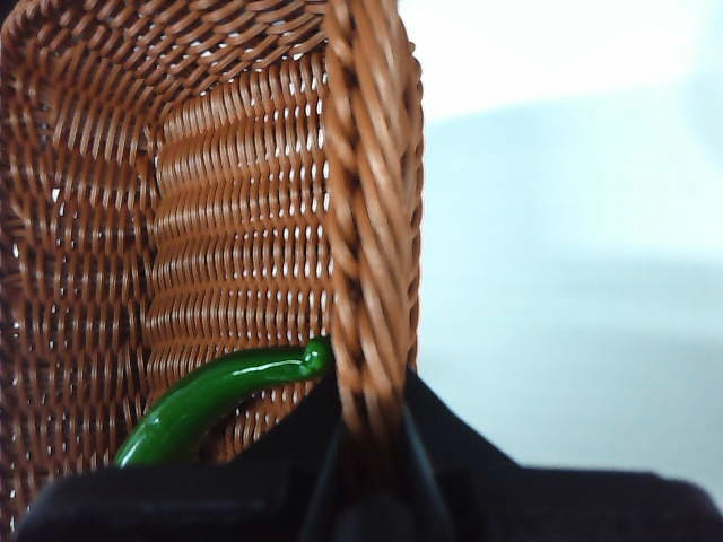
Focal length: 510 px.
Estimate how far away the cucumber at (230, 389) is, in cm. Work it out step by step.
Real size: about 8.2 cm
Endpoints: (114, 460), (319, 335)
Size in the image = sqrt((319 - 114)^2 + (460 - 335)^2) = 240 px
Distance = focal length * real size / size in the image = 510 * 8.2 / 240 = 17.4 cm
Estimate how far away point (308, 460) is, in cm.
8.0
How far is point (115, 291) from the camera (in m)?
0.247
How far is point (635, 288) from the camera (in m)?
0.279
